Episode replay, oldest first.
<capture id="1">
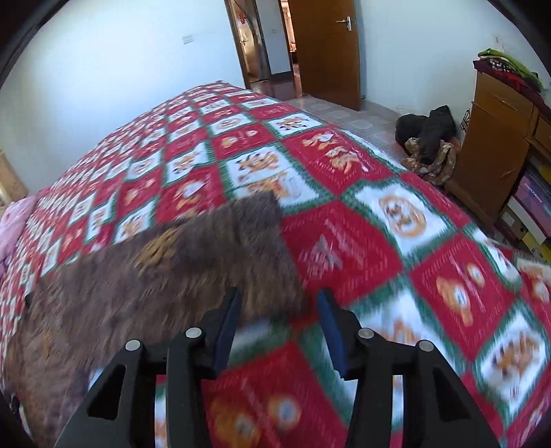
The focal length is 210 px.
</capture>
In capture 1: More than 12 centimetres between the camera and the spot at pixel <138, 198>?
yes

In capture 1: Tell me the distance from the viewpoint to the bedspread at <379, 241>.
The camera is 15.6 centimetres from the bedspread at <379, 241>.

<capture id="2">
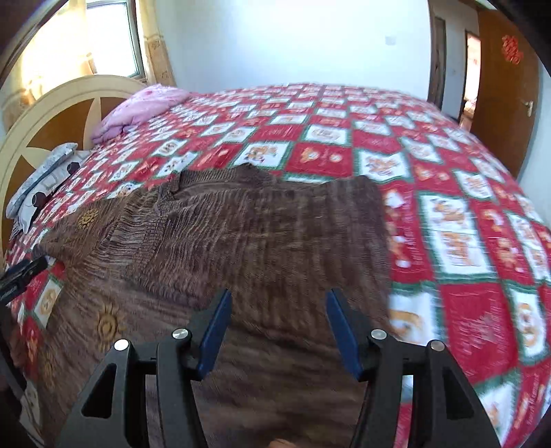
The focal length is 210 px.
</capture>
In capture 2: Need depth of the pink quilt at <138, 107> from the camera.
I'd estimate 81.5 centimetres.

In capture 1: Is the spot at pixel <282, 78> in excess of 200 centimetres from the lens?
yes

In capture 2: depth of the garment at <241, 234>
Its depth is about 19.4 centimetres.

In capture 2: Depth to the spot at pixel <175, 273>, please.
Roughly 17.3 centimetres.

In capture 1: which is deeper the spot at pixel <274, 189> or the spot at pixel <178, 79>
Probably the spot at pixel <178, 79>.

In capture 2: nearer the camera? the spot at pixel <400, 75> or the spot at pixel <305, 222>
The spot at pixel <305, 222> is closer.

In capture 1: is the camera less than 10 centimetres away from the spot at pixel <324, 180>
no

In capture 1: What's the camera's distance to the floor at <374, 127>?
Approximately 144.9 centimetres.

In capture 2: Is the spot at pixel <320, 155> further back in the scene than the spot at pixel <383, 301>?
yes

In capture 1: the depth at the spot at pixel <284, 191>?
Around 21.4 centimetres.

